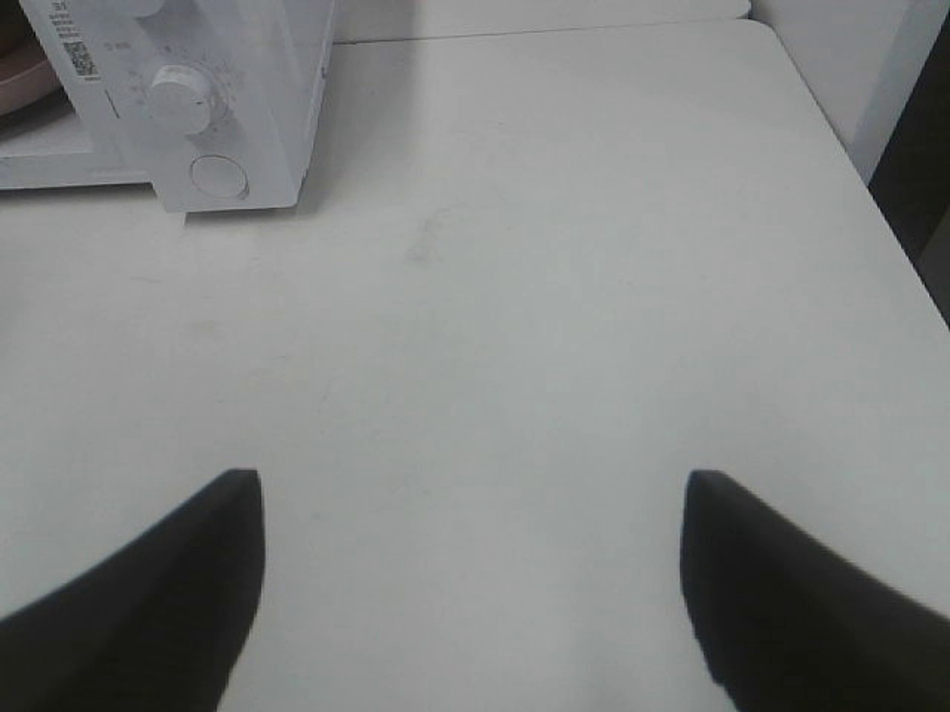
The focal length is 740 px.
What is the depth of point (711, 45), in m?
0.666
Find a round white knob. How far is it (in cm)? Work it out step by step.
Pixel: (186, 103)
Edge pixels: (158, 124), (207, 76)
Apparent size = sqrt((207 - 158)^2 + (124 - 76)^2) = 69 px
Real size: about 4.1 cm
Depth = focal length * real size / apparent size = 740 * 4.1 / 69 = 44.0 cm
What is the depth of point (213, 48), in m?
0.426
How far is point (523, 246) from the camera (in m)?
0.505
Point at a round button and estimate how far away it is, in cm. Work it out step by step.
Pixel: (218, 177)
Edge pixels: (192, 177), (247, 177)
Apparent size = 247 - 192 = 55 px
Real size: about 3.6 cm
Depth = focal length * real size / apparent size = 740 * 3.6 / 55 = 48.4 cm
